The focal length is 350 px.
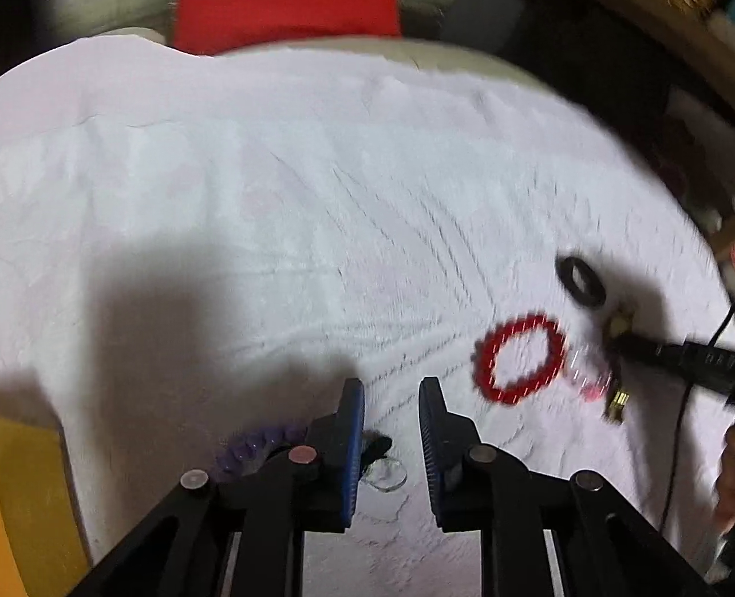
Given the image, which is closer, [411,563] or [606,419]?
[411,563]

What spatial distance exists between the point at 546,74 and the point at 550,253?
0.84m

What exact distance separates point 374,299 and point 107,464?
0.578 feet

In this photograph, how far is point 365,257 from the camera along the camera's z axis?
207 millimetres

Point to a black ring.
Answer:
[579,282]

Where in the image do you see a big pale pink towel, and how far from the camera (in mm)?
[273,192], 224 mm

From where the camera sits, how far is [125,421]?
14.3 centimetres

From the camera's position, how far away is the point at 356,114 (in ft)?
0.92

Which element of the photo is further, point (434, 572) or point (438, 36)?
point (438, 36)

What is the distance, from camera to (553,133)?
0.32 m

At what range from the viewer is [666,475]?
160mm

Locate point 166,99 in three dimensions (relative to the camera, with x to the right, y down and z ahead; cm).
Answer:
(-20.7, -20.0, 27.3)

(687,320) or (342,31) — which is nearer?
(687,320)

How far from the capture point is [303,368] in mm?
170

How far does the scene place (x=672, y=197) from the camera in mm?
342

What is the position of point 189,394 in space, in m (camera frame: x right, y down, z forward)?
(-0.089, 0.048, 0.155)

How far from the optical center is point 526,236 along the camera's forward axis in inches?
9.30

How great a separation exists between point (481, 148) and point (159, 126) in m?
0.29

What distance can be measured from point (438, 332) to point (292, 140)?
18.6 centimetres
